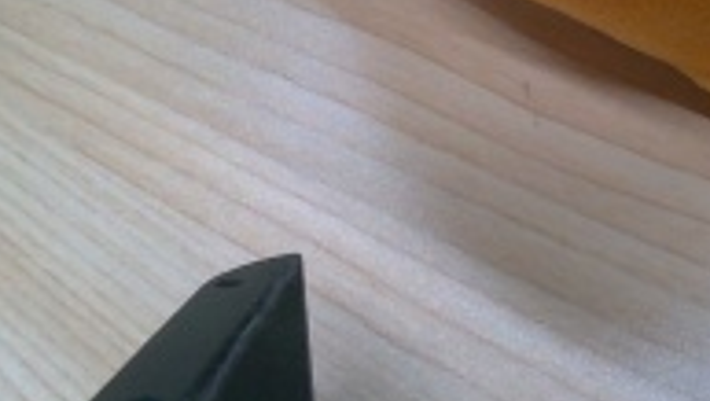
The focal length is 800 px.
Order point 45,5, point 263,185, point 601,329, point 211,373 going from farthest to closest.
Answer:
point 45,5
point 263,185
point 601,329
point 211,373

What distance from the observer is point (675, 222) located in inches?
4.51

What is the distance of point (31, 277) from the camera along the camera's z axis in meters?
0.13

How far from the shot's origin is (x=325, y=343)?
0.11 metres

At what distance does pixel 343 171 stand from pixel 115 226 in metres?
0.04

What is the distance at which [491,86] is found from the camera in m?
0.13

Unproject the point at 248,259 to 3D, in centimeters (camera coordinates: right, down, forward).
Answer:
(-1.5, 0.9, 12.3)

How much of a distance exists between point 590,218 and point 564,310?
0.63 inches

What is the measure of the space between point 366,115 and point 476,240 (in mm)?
30

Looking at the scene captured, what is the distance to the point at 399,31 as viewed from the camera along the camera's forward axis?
144mm

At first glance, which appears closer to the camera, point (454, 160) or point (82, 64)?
point (454, 160)

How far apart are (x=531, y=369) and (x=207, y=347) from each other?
5.0 centimetres

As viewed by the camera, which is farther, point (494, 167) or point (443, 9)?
point (443, 9)

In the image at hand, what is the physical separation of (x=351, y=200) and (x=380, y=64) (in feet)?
0.09

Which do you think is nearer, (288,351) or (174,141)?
(288,351)

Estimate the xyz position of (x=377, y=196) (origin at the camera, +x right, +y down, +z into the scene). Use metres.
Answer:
(0.004, 0.000, 0.125)

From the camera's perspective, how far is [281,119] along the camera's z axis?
136 millimetres

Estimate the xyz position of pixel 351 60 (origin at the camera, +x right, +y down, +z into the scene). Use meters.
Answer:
(0.000, -0.024, 0.141)

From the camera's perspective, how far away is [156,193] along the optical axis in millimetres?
132

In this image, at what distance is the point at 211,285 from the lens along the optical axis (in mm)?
87

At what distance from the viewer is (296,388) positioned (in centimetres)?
8.7

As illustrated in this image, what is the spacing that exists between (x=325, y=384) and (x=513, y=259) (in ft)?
0.11

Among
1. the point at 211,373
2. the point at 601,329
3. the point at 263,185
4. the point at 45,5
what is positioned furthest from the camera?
the point at 45,5
